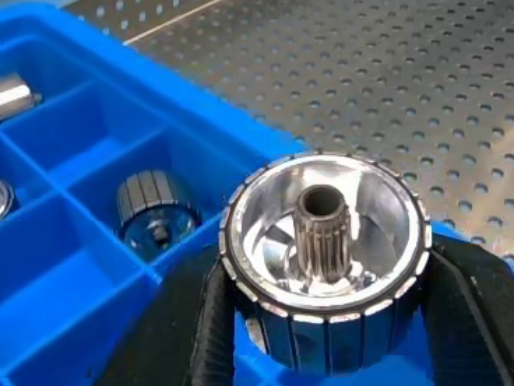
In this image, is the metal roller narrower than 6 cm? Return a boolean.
true
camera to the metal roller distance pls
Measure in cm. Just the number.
8.8
